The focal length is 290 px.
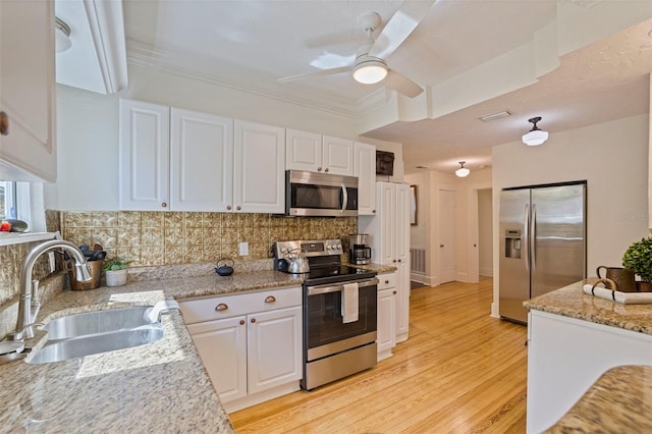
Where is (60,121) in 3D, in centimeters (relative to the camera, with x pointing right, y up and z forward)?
(-188, 68, 207)

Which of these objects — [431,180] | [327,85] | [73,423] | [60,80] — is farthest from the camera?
[431,180]

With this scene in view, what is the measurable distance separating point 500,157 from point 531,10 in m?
2.53

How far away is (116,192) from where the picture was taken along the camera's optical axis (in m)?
2.22

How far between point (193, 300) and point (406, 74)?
2.56 meters

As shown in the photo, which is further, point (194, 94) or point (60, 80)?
point (194, 94)

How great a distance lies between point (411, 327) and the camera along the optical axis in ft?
12.3

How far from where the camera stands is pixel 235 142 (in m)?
2.43

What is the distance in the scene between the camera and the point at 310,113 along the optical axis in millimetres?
3119

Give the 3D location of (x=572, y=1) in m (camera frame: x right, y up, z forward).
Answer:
(1.48, 1.30, 1.76)

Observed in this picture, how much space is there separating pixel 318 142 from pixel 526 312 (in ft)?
11.1

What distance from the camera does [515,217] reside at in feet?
12.6

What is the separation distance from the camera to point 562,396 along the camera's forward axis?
5.05 ft

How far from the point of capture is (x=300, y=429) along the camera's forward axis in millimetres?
1941

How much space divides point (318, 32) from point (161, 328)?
6.82 ft

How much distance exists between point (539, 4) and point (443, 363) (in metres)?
2.92

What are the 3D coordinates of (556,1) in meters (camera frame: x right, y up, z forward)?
(1.41, 1.32, 1.78)

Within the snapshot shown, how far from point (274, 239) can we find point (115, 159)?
4.76 ft

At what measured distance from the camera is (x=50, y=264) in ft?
6.13

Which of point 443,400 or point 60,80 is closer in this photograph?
point 60,80

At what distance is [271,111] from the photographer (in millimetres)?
2895

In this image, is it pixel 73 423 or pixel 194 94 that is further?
pixel 194 94

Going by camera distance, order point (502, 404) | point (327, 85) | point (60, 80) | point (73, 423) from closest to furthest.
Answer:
point (73, 423), point (60, 80), point (502, 404), point (327, 85)
